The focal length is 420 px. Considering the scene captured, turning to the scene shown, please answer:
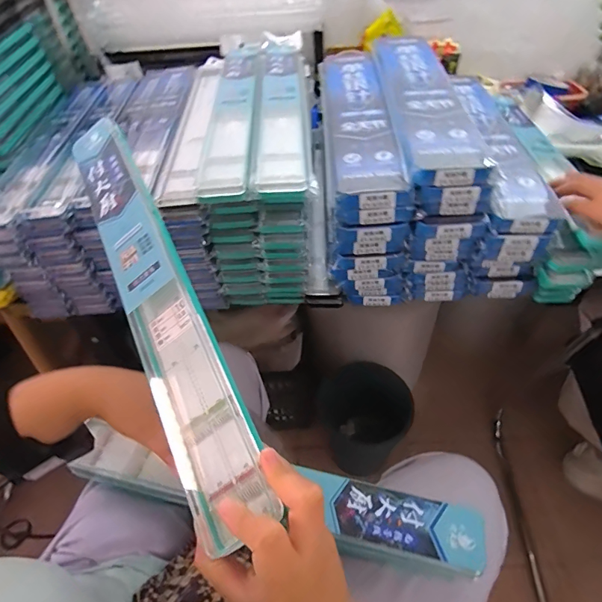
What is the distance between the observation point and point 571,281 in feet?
1.803

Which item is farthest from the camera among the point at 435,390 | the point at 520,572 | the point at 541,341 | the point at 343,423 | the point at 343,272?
the point at 435,390

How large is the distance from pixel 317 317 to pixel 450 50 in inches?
26.58

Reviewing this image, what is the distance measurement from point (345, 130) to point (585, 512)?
42.00 inches

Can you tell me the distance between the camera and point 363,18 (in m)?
0.897

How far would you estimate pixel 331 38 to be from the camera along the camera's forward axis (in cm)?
92.5

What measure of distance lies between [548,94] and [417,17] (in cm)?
33.9

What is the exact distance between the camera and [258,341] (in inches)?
44.46

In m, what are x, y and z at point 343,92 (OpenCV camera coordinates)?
(0.066, -0.327, 0.654)

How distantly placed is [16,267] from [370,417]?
0.869 m

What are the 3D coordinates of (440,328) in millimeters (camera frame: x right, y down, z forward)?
(502, 98, 1503)

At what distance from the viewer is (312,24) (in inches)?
34.98

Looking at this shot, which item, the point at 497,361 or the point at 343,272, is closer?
the point at 343,272

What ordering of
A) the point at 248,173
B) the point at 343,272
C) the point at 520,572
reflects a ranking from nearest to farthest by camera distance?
the point at 248,173 → the point at 343,272 → the point at 520,572

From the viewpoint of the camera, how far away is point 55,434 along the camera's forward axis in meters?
0.356

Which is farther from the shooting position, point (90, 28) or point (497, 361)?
point (497, 361)

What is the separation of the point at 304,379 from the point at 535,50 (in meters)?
0.975

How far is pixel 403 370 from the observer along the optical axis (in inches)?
41.83

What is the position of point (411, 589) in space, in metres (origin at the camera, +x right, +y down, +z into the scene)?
(0.110, 0.287, 0.415)

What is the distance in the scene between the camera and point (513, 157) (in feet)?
1.927

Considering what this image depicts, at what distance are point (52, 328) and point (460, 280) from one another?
963mm

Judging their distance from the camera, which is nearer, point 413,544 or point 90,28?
point 413,544

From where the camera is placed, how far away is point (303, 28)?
0.891m
